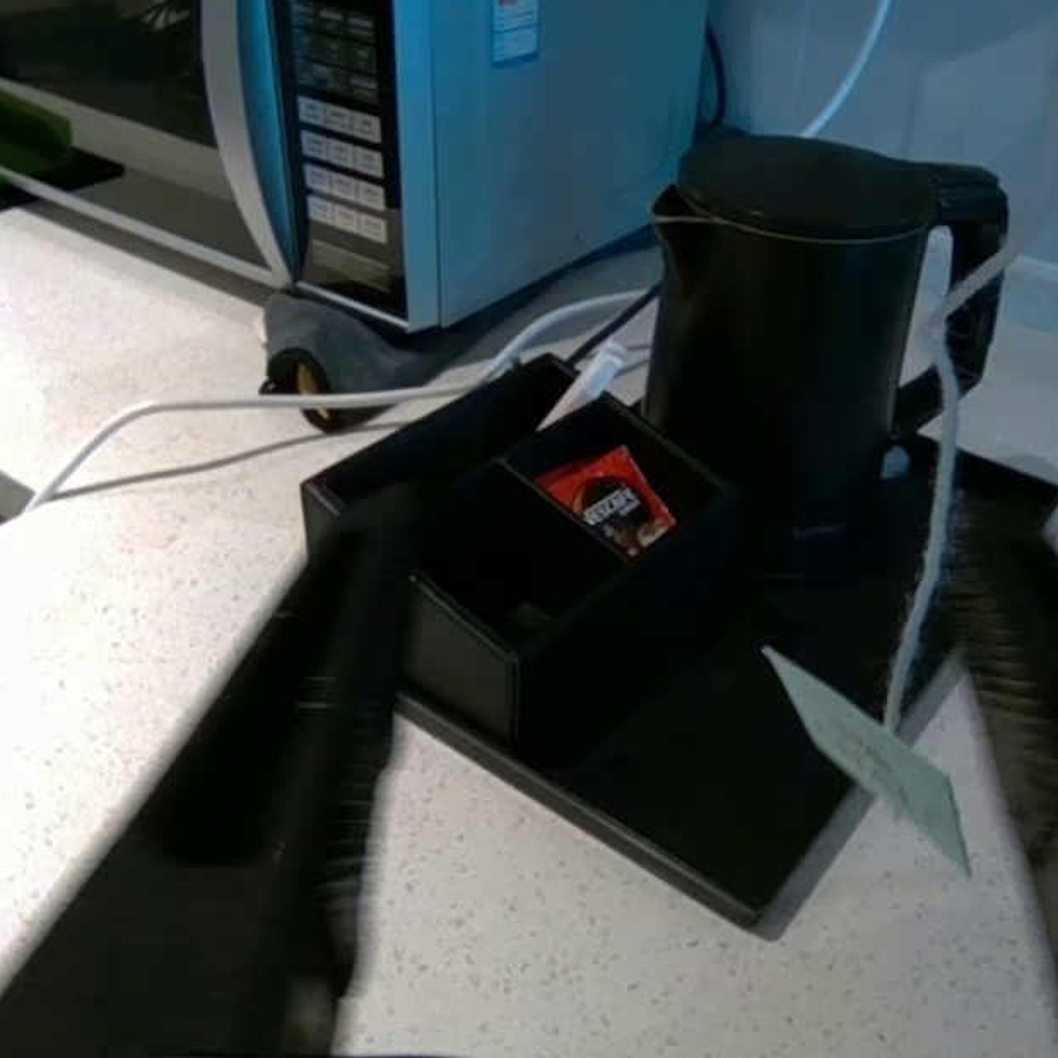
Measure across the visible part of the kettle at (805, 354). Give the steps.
True size ~ 20.2 cm
Endpoints: (767, 573), (842, 144)
Apparent size = sqrt((842 - 767)**2 + (573 - 144)**2) = 436 px
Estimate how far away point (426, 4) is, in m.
0.593
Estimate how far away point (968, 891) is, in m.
0.424
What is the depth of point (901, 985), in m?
0.393
